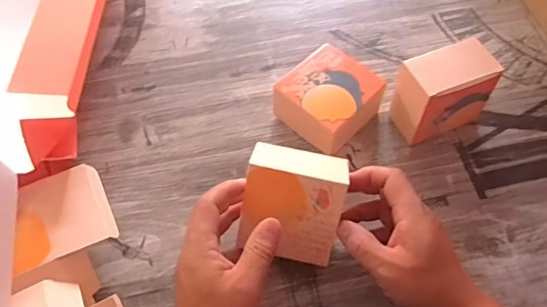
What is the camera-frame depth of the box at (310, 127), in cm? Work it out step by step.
Edge pixels: (292, 69), (363, 126)
Actual size across the line of sight ≈ 10.0 cm
Size in pixels = √((363 - 292)² + (126 - 69)²) = 91 px
Focal length ≈ 490 px
Depth = focal length × actual size / size in pixels = 490 × 10.0 / 91 = 53.8 cm
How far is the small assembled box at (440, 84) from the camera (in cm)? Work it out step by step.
Edge pixels: (390, 113), (503, 68)
Actual size across the line of sight ≈ 12.9 cm
Size in pixels = √((503 - 390)² + (113 - 68)²) = 122 px
Depth = focal length × actual size / size in pixels = 490 × 12.9 / 122 = 51.8 cm
